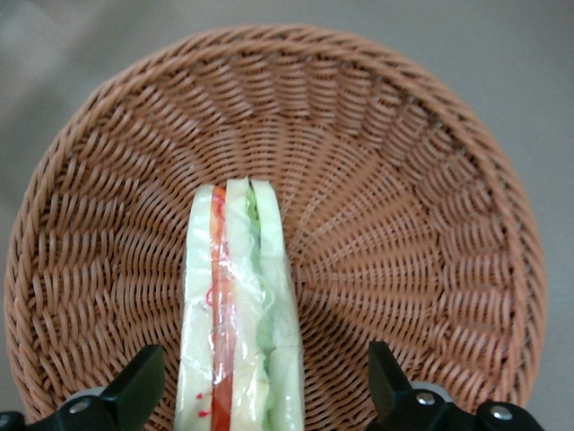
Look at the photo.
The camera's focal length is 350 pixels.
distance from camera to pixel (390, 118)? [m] 0.207m
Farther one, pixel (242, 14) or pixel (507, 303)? pixel (242, 14)
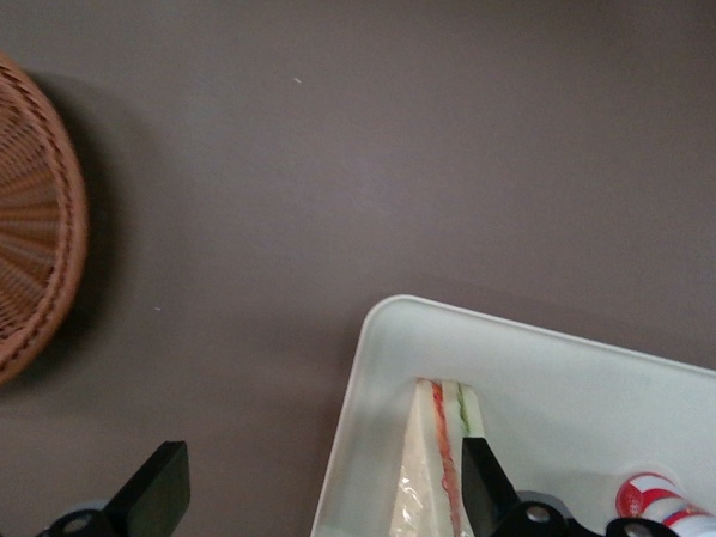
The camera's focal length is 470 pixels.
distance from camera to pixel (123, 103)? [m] 0.385m
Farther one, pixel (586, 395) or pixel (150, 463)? pixel (586, 395)
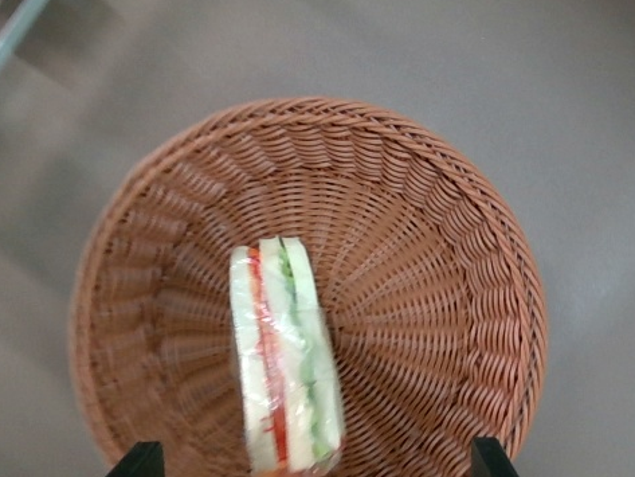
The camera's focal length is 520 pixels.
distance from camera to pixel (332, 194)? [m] 0.360m
